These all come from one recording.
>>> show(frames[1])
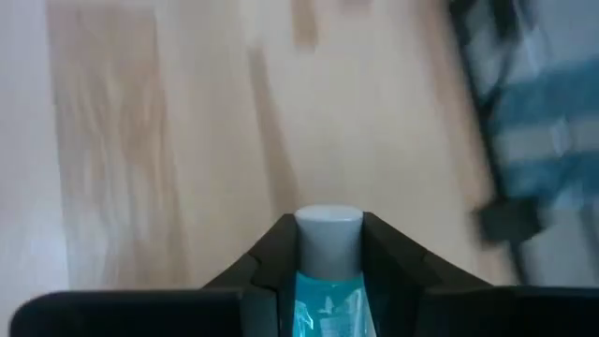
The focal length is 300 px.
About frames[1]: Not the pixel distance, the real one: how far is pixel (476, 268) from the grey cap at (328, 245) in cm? 13.6
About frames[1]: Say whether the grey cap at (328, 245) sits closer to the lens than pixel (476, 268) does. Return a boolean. True
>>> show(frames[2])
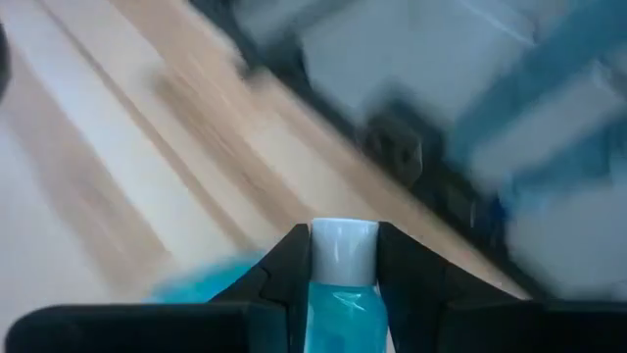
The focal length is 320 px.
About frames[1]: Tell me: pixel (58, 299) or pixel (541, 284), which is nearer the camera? pixel (58, 299)
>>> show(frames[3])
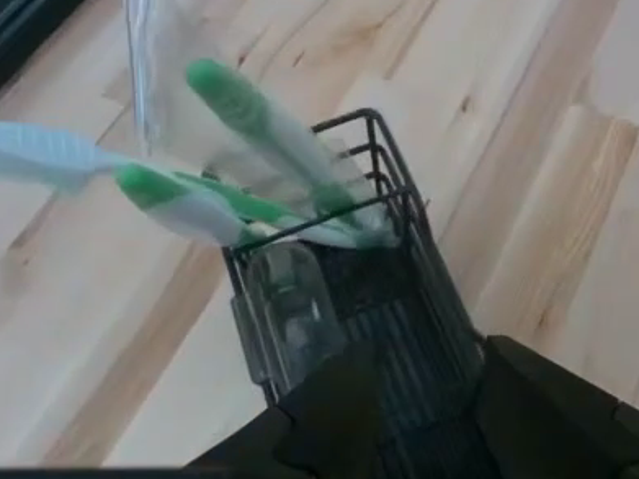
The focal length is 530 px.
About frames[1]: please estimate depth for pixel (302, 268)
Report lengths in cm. 9.4
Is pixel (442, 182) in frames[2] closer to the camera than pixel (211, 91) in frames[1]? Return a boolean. False
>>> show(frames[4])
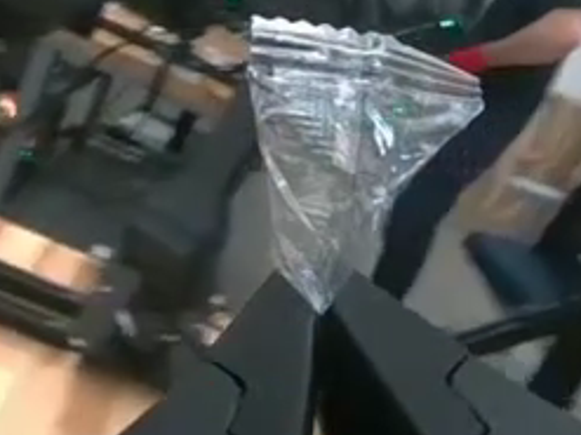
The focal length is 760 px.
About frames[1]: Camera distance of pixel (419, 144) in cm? 18.0
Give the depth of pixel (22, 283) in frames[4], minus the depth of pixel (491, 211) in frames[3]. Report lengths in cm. 43.7
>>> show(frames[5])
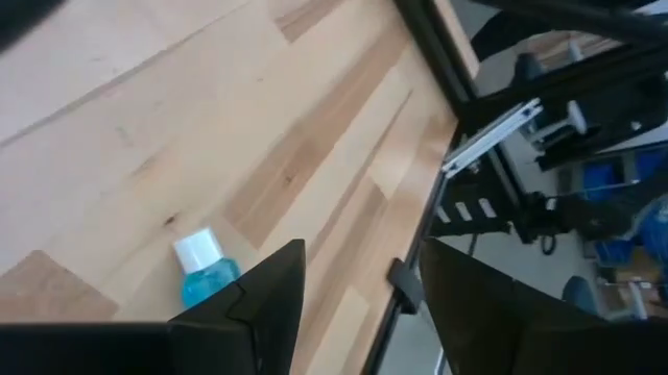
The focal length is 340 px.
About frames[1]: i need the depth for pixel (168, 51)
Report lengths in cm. 14.4
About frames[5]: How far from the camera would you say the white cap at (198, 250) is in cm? 19.2
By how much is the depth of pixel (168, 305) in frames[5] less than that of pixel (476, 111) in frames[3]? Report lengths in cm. 13.4
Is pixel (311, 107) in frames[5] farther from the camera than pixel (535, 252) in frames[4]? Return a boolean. False
